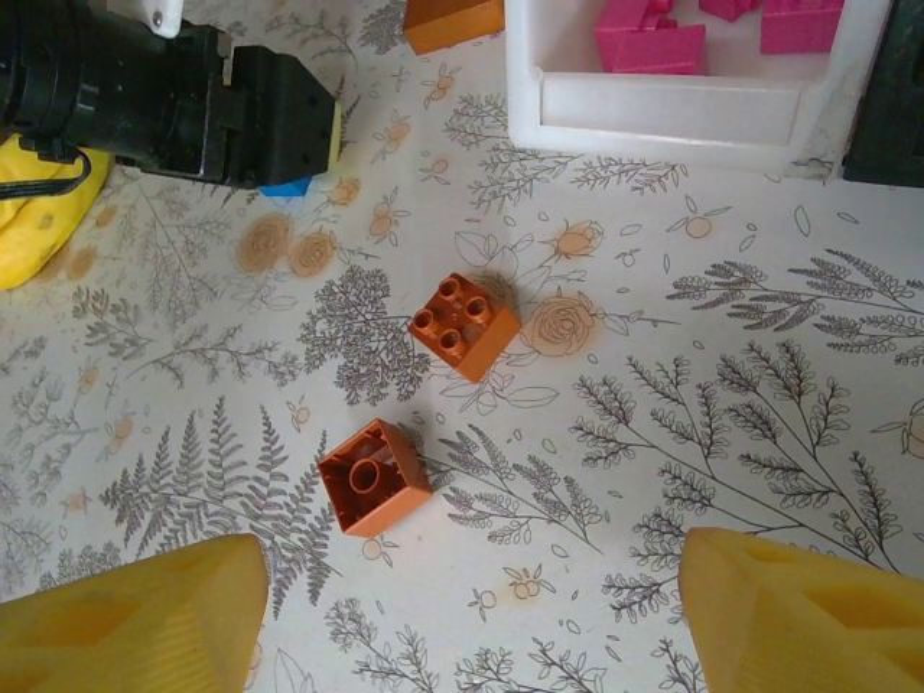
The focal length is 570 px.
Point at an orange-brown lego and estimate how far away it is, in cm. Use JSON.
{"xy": [464, 325], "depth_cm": 22.0}
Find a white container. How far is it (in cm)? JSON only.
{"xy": [768, 114], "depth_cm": 18.0}
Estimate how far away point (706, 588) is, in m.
0.085
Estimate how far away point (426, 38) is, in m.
0.317
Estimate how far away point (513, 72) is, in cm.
21.9
